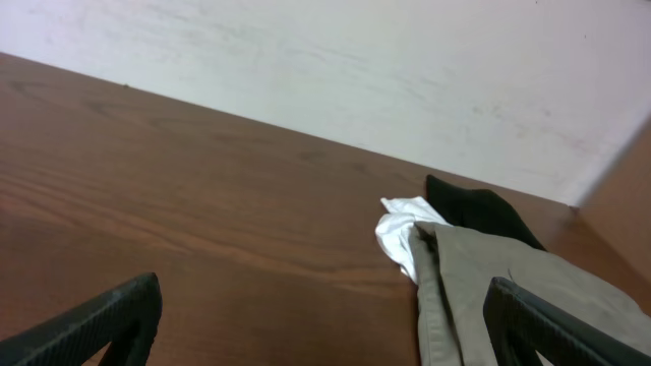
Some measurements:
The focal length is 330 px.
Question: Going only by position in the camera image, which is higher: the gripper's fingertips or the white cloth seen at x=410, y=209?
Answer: the white cloth seen at x=410, y=209

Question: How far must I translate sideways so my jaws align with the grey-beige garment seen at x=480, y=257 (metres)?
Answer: 0.157 m right

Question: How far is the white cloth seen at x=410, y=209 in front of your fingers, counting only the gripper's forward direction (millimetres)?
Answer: ~337 mm

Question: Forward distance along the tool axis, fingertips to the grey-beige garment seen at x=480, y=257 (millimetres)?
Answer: ~197 mm

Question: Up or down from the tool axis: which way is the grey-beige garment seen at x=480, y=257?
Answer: down

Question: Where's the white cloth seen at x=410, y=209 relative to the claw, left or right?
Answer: right

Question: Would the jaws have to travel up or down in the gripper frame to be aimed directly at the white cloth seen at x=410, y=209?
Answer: down

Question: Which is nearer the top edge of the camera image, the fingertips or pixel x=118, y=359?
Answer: the fingertips

